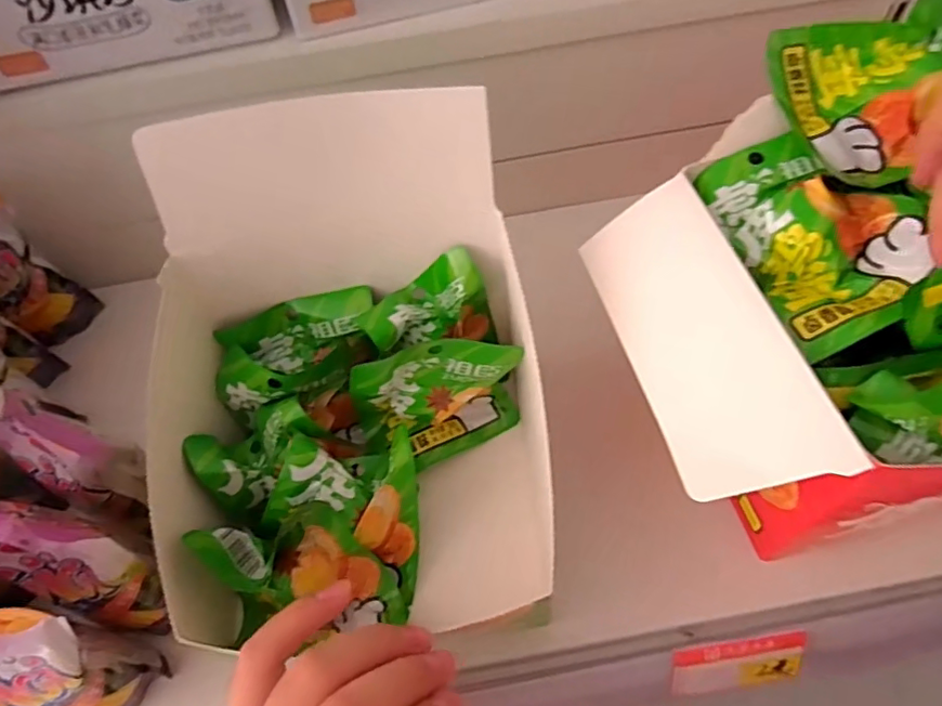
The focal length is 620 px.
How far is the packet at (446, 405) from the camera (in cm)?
34.3
